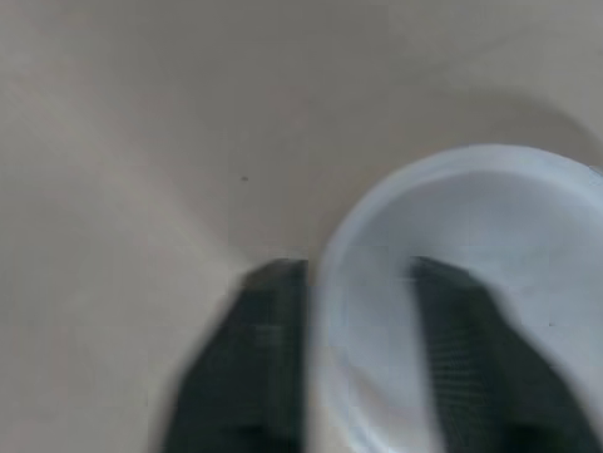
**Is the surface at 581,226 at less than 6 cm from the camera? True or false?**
False

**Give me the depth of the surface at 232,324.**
7.5 cm

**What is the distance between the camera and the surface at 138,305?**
10.1 cm

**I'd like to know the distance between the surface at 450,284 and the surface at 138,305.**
6.2 cm

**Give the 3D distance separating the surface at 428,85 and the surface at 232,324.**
6.1 cm

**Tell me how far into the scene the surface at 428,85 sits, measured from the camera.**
9.8 cm

